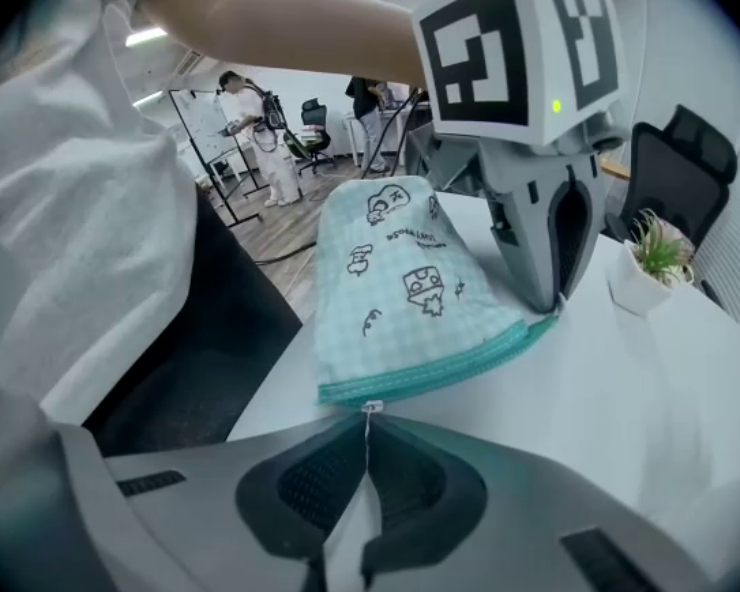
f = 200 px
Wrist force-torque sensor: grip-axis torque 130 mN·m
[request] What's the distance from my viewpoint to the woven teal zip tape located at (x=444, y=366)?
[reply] 10.0 cm.
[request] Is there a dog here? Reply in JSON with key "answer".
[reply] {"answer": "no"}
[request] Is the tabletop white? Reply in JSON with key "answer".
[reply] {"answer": "yes"}
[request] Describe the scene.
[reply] Two grippers hold a light teal checked pouch with cartoon drawings over a white table, with the near one at its zipper pull. A small potted plant sits on the table to the right. Behind is an office with black chairs, a whiteboard on a stand and people standing.
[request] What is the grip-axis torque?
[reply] The grip-axis torque is 130 mN·m.
